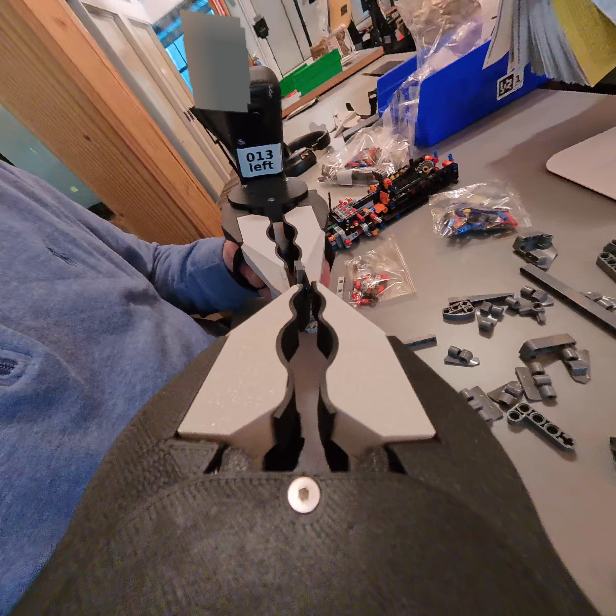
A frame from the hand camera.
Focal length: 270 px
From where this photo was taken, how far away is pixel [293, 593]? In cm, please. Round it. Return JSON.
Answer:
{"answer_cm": 4}
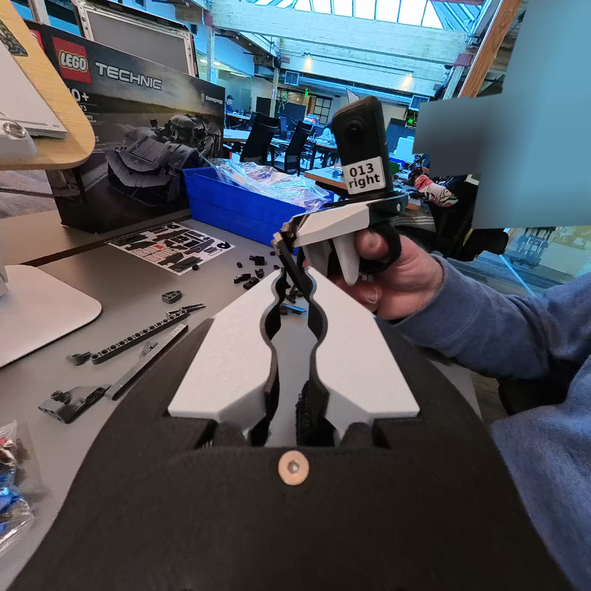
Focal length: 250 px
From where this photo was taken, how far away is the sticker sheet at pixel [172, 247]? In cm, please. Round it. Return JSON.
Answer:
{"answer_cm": 45}
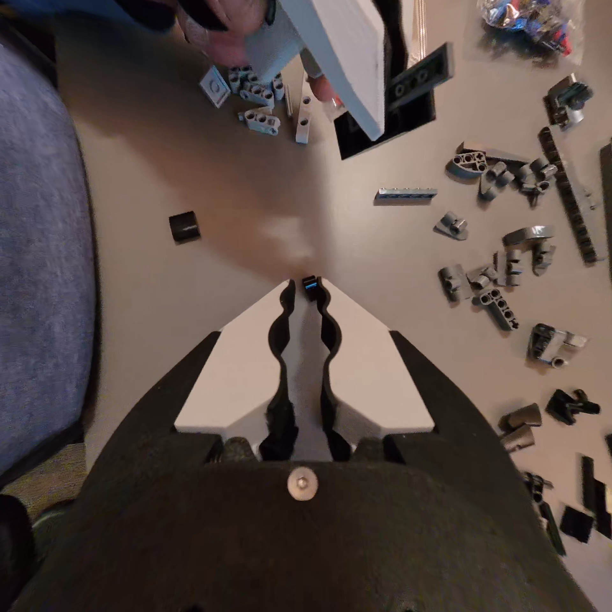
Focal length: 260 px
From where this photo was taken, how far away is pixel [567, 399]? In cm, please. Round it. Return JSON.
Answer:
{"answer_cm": 17}
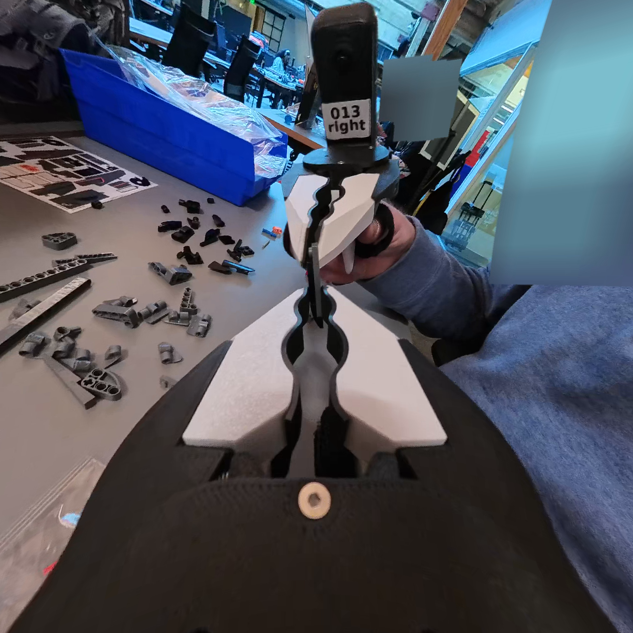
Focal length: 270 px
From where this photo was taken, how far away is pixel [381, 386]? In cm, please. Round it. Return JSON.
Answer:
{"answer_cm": 8}
